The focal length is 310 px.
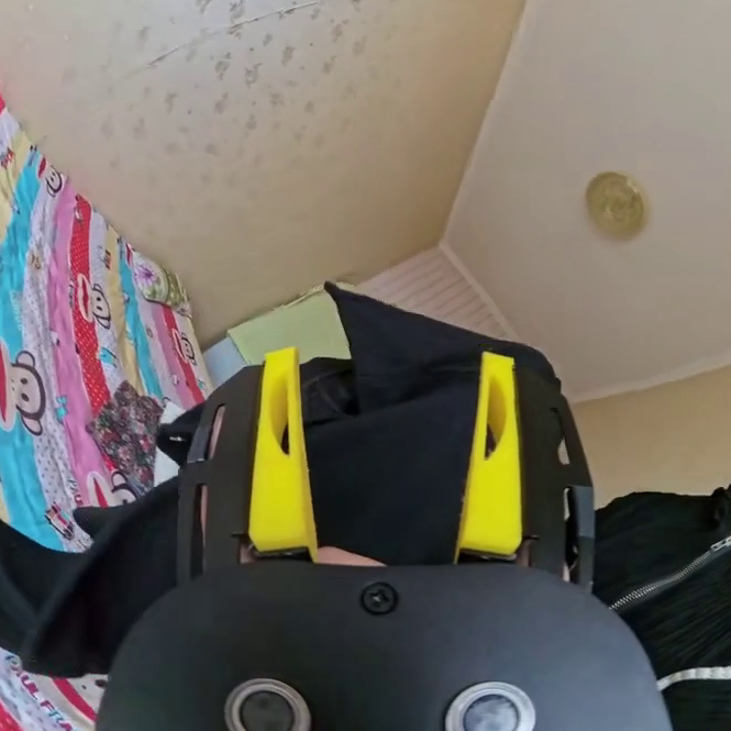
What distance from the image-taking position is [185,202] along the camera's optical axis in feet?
5.176

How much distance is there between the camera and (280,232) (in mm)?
2325

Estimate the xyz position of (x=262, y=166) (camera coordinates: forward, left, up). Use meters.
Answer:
(1.698, 0.696, 1.273)

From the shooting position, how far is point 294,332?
10.215 feet

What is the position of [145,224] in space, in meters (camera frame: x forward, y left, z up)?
(1.506, 1.367, 0.837)

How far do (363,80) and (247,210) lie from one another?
1173 millimetres

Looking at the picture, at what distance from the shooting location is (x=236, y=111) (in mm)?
1263

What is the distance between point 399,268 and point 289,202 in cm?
197.7

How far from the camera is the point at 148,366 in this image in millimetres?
1316

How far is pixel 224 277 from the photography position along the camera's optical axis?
2.349 m

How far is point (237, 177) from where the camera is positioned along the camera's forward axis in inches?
65.51

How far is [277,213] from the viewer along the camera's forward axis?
213.3 cm

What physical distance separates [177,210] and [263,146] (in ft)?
2.165

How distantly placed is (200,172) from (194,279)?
889 mm

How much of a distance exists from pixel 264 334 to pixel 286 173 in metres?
1.612

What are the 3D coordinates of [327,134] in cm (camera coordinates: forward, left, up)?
(173.1, 29.3, 154.9)

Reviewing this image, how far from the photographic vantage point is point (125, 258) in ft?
4.765

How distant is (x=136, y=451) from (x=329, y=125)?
6.870 ft
